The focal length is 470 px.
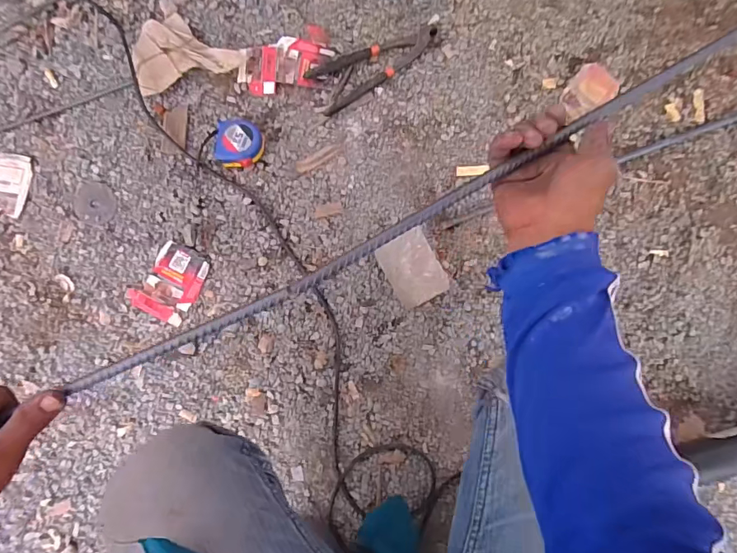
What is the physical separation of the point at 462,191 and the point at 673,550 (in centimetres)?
26.0

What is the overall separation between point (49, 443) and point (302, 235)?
1.576 ft

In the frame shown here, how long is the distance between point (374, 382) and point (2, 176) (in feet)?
2.19

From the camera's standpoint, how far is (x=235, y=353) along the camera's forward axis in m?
0.70

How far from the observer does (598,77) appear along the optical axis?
28.94 inches

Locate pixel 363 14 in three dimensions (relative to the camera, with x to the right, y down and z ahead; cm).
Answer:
(-0.8, -42.2, 75.7)

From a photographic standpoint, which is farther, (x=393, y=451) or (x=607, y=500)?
(x=393, y=451)

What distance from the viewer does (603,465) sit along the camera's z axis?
0.937ft

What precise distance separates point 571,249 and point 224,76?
24.71 inches

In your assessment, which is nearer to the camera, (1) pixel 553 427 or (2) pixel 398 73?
(1) pixel 553 427

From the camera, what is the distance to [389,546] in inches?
19.68

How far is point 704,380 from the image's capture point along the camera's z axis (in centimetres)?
69.3

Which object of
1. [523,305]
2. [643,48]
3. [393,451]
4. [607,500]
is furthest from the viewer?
[643,48]

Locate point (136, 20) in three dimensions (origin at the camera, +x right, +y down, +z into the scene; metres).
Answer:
(-0.376, -0.414, 0.753)

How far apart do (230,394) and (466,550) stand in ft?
1.34

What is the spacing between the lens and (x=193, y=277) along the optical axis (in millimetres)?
705

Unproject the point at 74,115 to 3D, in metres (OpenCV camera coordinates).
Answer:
(-0.471, -0.257, 0.742)

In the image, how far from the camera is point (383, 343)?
702mm

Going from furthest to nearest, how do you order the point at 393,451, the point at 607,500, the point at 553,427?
1. the point at 393,451
2. the point at 553,427
3. the point at 607,500

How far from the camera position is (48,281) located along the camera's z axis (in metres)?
0.71

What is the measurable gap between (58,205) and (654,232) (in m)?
0.92

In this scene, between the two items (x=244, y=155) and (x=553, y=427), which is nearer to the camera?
(x=553, y=427)

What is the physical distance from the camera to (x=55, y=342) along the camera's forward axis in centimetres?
70.1
